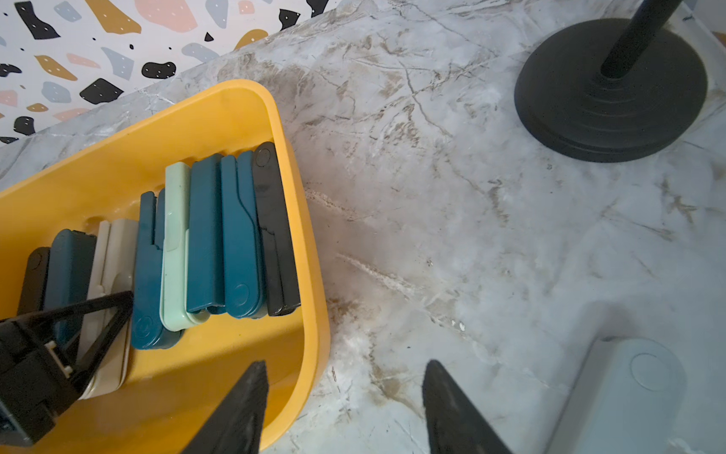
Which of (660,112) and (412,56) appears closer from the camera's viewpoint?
(660,112)

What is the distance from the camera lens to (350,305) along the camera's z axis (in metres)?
0.23

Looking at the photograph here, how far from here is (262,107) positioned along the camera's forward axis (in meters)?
0.23

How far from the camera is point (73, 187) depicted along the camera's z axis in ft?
0.89

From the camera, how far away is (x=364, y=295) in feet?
0.75

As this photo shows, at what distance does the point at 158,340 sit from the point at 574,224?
0.33 meters

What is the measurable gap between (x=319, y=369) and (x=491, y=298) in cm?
12.8

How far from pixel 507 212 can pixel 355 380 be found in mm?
163

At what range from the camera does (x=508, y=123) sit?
0.795ft

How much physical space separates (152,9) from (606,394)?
1.694 feet

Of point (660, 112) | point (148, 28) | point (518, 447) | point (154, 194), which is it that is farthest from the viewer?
point (148, 28)

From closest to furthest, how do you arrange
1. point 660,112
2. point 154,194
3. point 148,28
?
point 660,112 → point 154,194 → point 148,28

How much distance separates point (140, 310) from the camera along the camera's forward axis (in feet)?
0.76

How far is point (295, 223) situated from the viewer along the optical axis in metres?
0.18

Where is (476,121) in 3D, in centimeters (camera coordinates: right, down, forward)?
(9.7, -8.5, 24.9)

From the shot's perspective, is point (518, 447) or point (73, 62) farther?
point (73, 62)

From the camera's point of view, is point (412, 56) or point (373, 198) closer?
point (373, 198)

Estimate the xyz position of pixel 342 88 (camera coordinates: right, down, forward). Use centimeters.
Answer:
(-2.2, -13.6, 29.2)

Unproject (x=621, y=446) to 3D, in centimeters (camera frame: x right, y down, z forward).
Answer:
(12.8, 10.2, 15.4)

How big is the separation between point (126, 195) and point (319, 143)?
22.1cm

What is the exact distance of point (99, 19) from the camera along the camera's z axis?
309 millimetres

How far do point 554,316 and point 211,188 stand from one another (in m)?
0.28

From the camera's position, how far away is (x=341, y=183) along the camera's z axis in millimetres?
261
